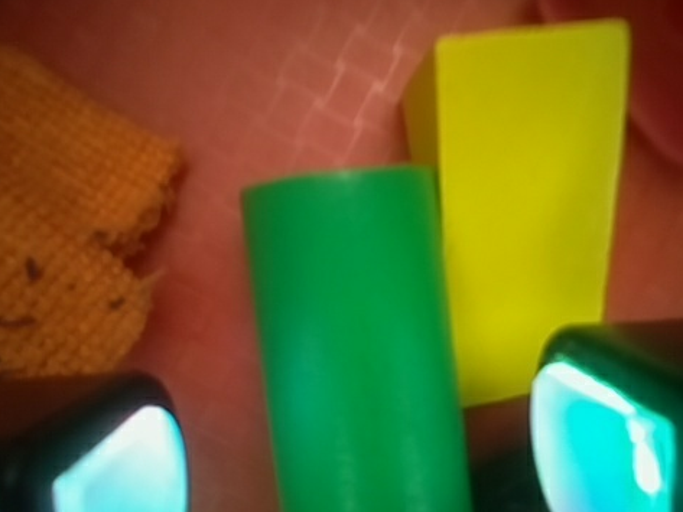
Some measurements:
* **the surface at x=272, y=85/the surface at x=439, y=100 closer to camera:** surface at x=439, y=100
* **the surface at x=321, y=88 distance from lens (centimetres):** 8.9
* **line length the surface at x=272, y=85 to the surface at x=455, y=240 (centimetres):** 4.5
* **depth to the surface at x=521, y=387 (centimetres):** 8.5
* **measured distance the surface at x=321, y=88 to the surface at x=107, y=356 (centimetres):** 5.9
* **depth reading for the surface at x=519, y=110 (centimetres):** 6.8
